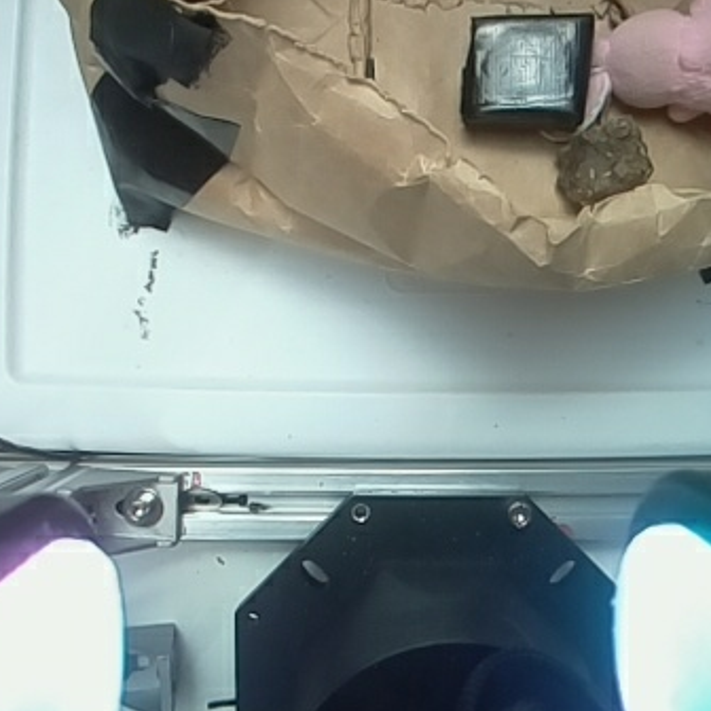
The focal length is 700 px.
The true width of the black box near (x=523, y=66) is forty-eight millimetres.
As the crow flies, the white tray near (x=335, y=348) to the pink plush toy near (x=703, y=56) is one hundred eighty millimetres.
